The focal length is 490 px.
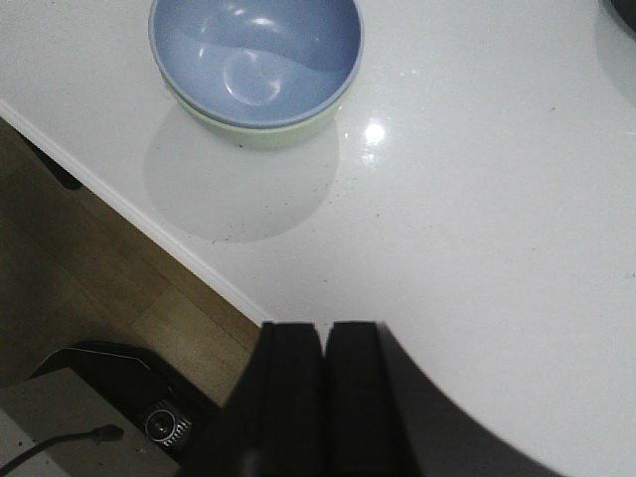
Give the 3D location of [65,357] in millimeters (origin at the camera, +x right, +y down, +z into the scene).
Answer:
(-486, 253, 961)

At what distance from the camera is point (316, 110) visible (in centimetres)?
30.2

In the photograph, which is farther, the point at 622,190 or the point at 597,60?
the point at 597,60

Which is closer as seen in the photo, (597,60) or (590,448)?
(590,448)

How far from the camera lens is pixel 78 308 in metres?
1.133

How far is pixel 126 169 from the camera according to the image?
35.3 centimetres

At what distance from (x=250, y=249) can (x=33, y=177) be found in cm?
114.0

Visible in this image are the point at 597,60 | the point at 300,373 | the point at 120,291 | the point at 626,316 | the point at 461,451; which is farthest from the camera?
the point at 120,291

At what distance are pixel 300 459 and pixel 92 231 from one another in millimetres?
1252

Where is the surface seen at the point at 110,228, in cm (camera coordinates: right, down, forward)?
(-50.0, 0.3, 120.6)

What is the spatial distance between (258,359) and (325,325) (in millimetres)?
226

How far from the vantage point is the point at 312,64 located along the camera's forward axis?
364 mm

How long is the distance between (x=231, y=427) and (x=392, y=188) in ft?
0.958

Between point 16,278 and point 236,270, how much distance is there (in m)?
1.049

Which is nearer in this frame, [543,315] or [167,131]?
[543,315]

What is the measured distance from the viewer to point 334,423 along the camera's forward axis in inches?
3.25

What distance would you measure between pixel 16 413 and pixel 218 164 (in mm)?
528

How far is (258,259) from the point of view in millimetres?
332

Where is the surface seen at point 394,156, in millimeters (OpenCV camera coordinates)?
(59, -53, 365)

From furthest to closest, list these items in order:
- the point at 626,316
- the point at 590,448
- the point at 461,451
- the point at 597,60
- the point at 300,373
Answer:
the point at 597,60, the point at 626,316, the point at 590,448, the point at 300,373, the point at 461,451

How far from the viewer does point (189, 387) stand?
1047 millimetres

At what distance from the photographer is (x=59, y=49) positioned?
1.273ft

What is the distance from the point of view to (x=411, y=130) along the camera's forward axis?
0.373m
